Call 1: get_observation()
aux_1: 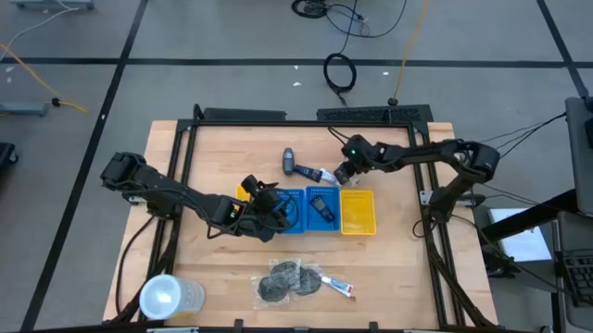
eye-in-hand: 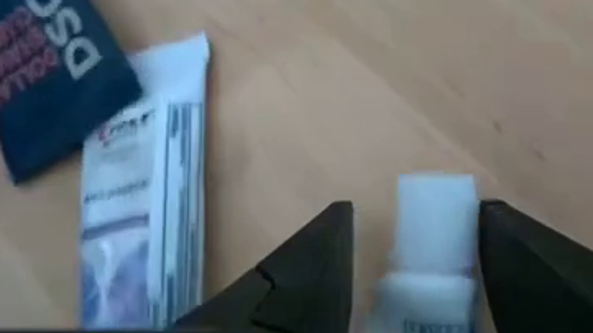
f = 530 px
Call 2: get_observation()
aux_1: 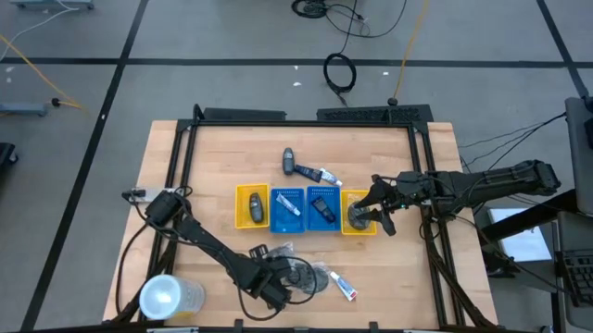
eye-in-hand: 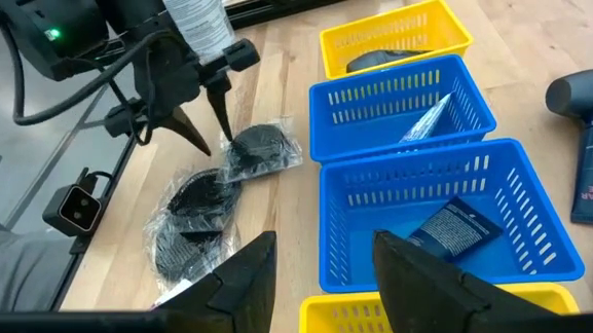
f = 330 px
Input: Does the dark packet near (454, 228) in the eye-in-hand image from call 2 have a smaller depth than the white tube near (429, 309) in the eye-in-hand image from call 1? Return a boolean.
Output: false
